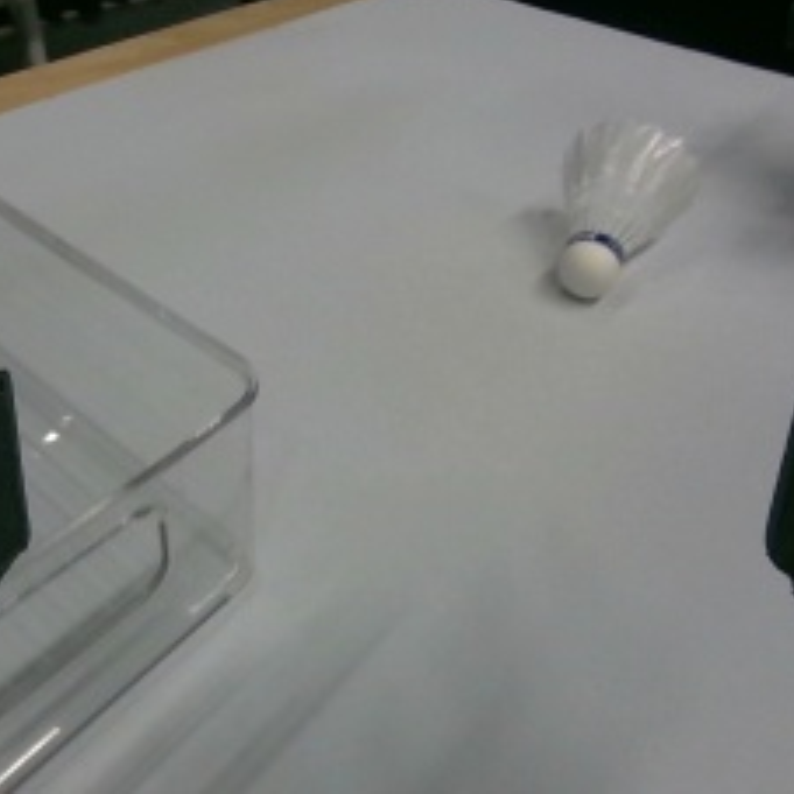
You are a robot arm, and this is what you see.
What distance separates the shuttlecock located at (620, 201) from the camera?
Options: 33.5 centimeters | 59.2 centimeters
33.5 centimeters
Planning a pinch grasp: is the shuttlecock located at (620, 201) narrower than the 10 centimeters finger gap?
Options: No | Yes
Yes
